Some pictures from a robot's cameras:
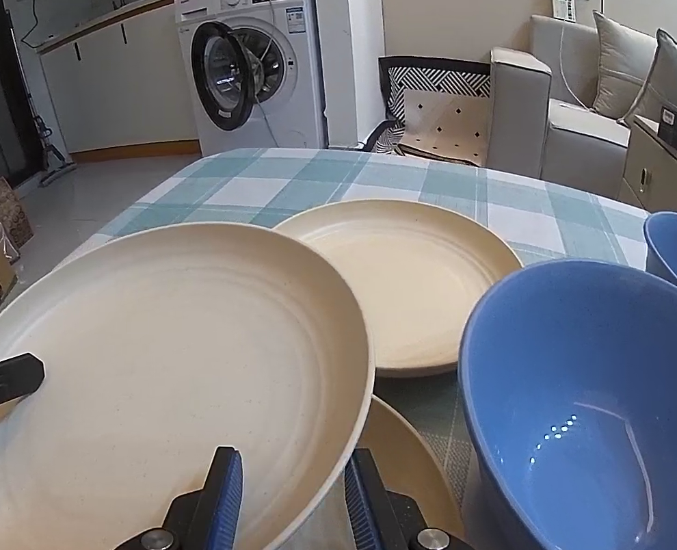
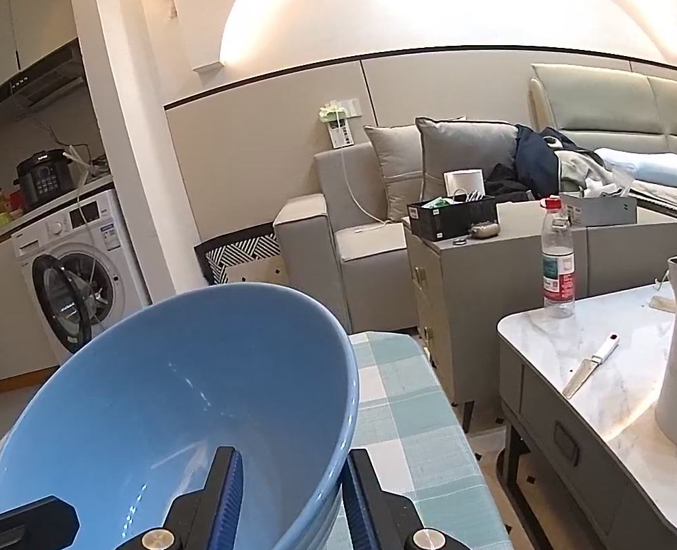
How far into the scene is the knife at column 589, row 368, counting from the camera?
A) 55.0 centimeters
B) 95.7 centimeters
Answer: A)
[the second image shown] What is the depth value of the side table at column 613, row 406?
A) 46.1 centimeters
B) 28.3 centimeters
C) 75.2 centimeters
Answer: A)
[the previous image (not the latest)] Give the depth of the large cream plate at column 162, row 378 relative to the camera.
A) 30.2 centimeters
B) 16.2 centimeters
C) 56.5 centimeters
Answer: B)
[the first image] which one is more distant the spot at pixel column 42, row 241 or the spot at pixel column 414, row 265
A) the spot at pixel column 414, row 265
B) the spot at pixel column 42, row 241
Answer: B)
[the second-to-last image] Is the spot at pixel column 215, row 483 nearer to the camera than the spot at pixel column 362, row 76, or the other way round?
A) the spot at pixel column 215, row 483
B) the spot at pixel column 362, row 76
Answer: A)
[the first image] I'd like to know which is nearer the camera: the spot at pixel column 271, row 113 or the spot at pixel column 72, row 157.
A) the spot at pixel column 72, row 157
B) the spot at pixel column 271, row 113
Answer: B)
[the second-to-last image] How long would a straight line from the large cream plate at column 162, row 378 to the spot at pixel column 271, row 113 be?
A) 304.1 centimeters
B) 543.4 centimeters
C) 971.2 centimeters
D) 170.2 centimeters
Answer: D)
